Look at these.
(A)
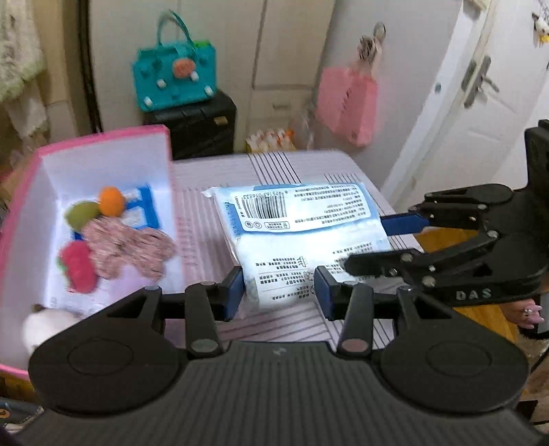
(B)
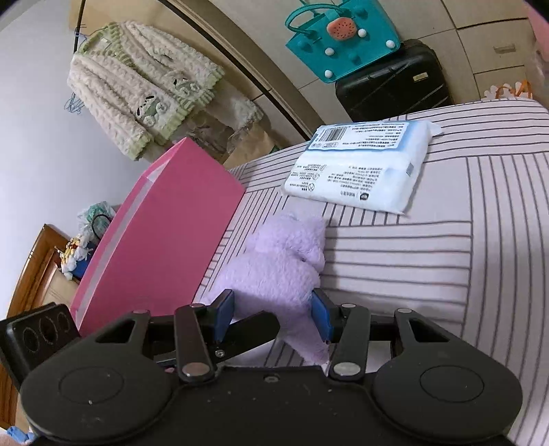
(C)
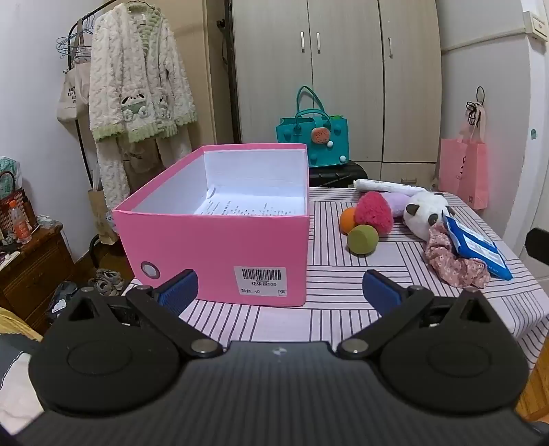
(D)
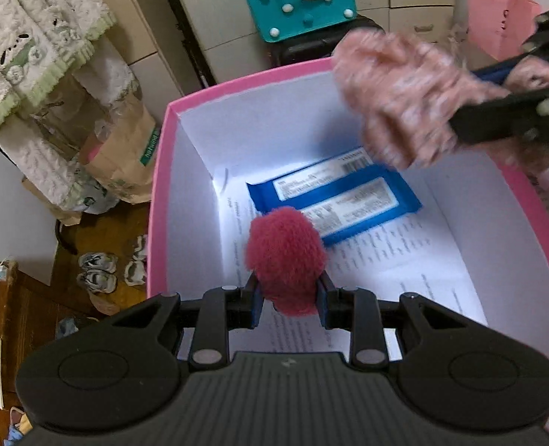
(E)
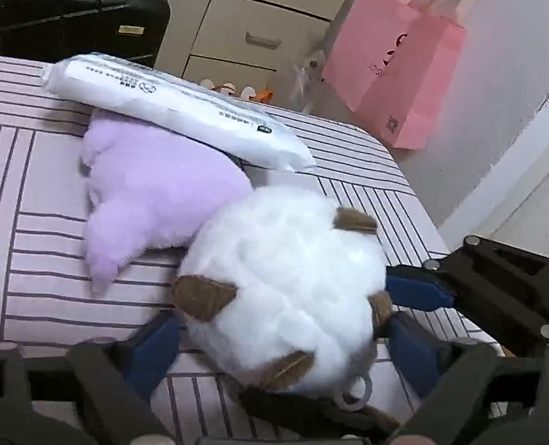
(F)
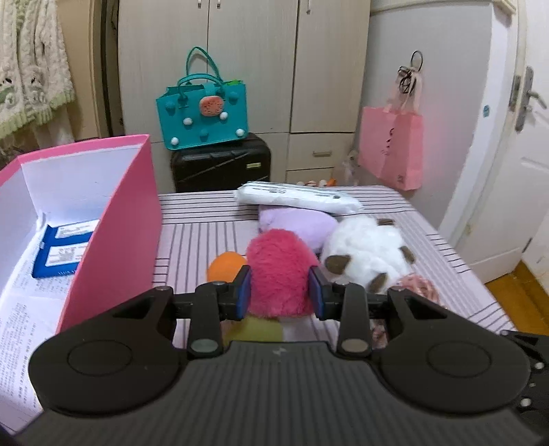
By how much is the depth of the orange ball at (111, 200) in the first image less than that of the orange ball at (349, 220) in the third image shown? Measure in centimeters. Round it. 9
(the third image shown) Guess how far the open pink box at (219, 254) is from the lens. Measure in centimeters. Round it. 24
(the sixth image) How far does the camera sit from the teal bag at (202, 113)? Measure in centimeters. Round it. 76
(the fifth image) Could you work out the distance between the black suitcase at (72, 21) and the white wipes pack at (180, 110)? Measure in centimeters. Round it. 64
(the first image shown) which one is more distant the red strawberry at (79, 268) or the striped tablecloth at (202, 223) striped tablecloth
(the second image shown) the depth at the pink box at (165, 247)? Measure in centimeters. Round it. 27
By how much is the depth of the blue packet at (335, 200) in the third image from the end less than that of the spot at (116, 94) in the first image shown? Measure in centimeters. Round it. 60
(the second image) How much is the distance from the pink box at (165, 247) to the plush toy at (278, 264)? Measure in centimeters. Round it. 17
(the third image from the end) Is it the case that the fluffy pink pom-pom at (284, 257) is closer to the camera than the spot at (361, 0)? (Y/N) Y
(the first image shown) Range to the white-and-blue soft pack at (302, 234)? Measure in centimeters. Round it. 18
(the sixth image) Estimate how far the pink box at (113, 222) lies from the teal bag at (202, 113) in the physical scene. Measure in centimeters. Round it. 71
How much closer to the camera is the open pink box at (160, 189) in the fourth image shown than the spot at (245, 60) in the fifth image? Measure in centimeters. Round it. 99
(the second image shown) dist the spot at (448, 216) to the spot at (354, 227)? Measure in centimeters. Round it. 7
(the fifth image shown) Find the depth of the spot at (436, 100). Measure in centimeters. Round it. 78
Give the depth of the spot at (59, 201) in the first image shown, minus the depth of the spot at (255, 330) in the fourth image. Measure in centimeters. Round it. 9
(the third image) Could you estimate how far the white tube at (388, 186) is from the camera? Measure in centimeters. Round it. 44
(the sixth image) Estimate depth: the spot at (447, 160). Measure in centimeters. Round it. 67
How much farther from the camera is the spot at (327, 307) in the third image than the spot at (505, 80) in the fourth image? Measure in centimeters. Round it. 19
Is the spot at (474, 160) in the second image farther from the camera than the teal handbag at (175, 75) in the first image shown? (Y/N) N
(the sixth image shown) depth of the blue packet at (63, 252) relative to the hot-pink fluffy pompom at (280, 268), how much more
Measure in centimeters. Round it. 7
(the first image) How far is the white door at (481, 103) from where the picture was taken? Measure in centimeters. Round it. 70
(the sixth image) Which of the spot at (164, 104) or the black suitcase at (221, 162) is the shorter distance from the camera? spot at (164, 104)
